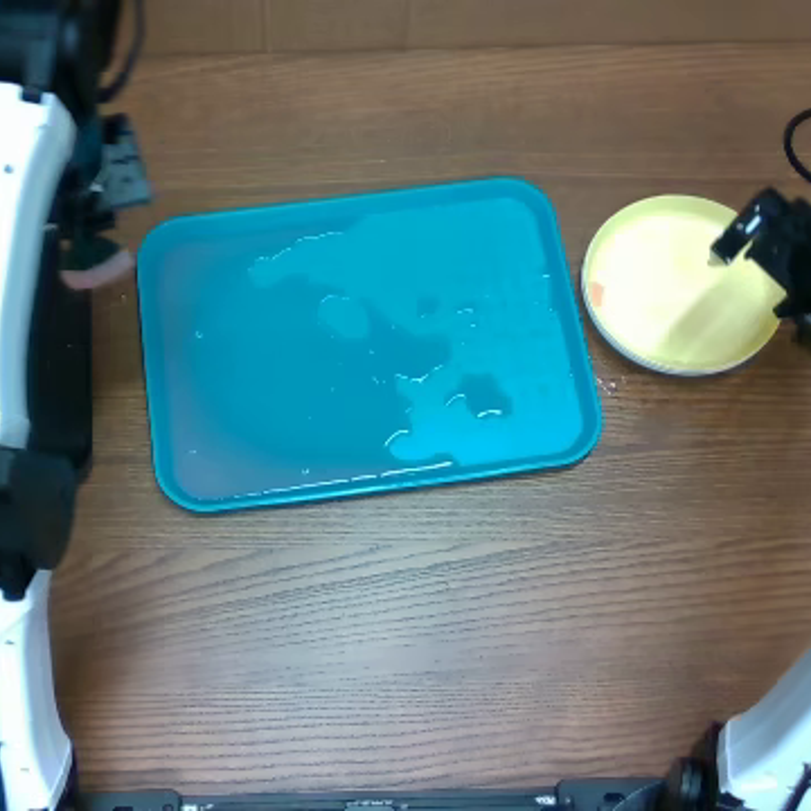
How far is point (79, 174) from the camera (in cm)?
64.4
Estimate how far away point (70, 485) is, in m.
0.58
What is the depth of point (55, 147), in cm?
53.5
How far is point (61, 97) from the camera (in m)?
0.53
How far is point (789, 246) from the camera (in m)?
0.79
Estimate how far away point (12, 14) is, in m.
0.51
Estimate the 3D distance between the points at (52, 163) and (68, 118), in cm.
2.7
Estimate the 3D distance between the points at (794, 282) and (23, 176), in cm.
57.6
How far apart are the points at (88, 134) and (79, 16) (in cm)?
8.9
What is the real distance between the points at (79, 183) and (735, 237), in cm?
50.7
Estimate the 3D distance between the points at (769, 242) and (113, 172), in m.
0.49
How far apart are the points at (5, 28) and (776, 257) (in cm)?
58.1
